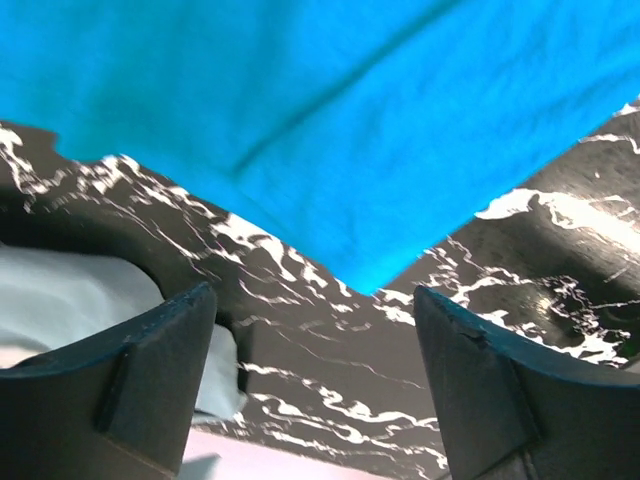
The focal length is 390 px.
Check whether the end effector's approach axis comes within 0.52 inches of the teal-blue soft cloth t-shirt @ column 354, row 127. Return JSON.
Answer:
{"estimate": false}
Would moving the gripper 6.4 inches in its pointing direction leave it still before the teal-blue soft cloth t-shirt? Return JSON.
Answer:
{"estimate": false}
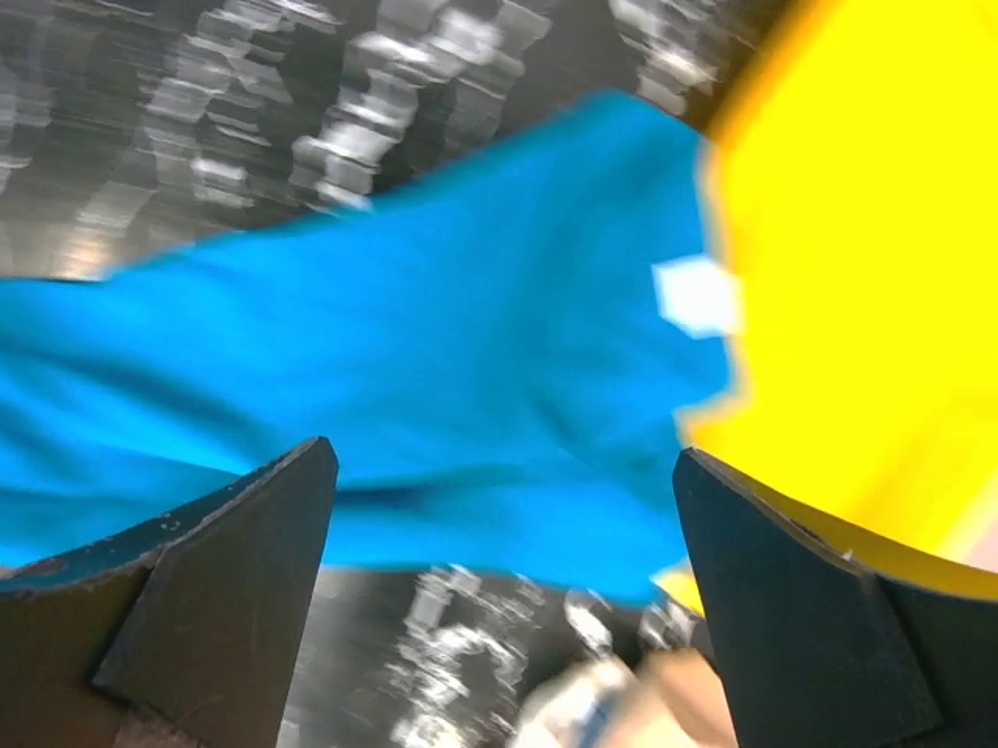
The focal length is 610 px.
Would moving the gripper 2 inches in its pointing direction leave it still before the teal-blue soft cloth t-shirt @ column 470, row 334? Return JSON.
Answer:
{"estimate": true}
